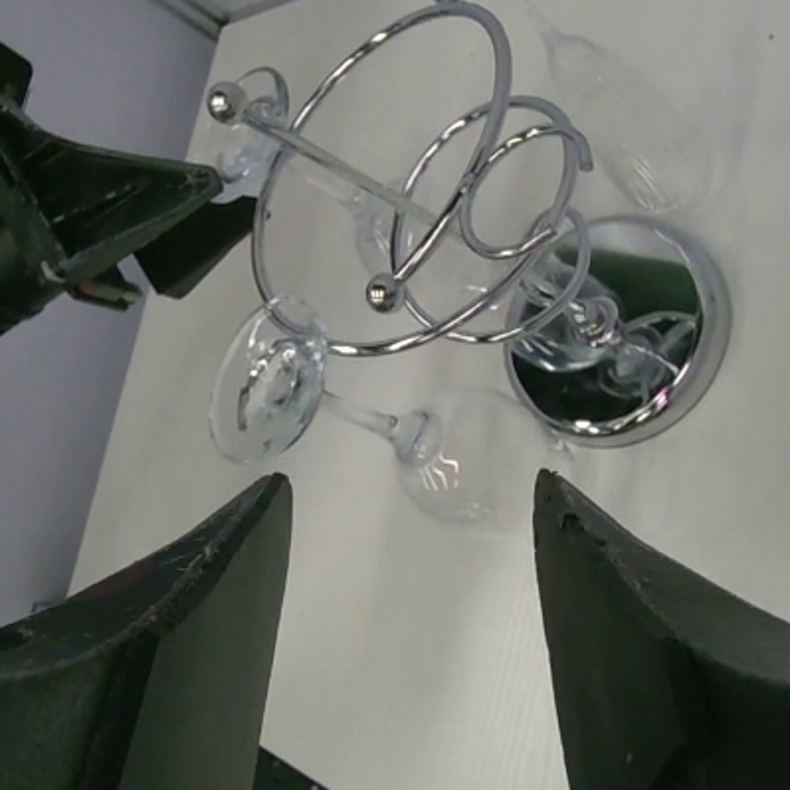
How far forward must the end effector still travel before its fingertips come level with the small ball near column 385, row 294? 11.1 centimeters
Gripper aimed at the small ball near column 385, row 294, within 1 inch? no
